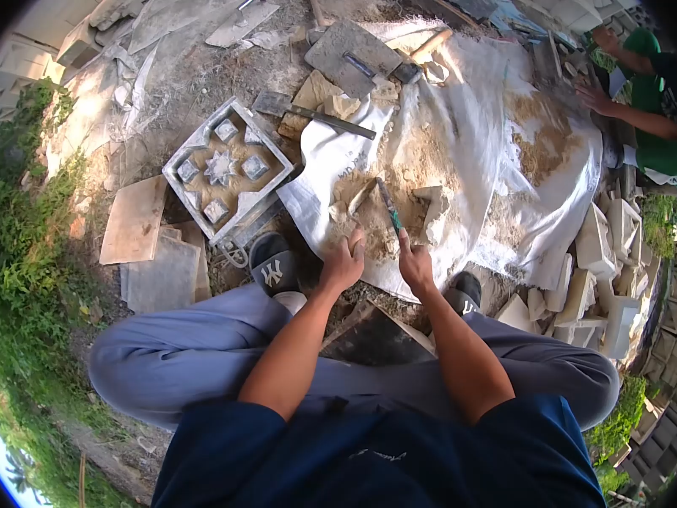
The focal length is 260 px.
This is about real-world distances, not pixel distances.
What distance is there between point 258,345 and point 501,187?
2.304 feet

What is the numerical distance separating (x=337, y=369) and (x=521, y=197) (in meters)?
0.65

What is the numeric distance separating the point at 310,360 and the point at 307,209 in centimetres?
30.0

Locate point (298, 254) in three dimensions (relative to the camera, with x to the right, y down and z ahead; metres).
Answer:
(-0.097, 0.001, 0.630)

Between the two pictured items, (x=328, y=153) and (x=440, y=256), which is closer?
(x=328, y=153)

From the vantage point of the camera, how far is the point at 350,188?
0.60 m

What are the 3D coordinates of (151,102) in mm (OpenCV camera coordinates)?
(-598, -493, 568)

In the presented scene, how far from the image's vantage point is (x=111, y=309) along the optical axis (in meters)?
0.64

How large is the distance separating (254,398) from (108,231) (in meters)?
0.68

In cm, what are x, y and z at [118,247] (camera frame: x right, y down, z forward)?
(-59.5, -2.4, 52.1)

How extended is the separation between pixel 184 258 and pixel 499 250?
2.703 feet

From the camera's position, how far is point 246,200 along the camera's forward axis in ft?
1.58

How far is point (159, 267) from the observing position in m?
0.58

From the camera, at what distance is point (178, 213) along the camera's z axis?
61.1cm

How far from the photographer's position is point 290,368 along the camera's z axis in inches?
13.09

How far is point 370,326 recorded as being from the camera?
0.52 metres

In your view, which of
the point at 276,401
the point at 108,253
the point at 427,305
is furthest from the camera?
the point at 108,253

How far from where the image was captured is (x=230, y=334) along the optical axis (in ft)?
1.30

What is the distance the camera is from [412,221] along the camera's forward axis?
59.8cm

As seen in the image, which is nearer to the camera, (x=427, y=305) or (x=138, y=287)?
(x=427, y=305)

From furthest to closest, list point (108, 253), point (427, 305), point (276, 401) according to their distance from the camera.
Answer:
point (108, 253) → point (427, 305) → point (276, 401)

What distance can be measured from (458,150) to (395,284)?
387 millimetres

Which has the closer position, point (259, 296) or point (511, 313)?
point (259, 296)
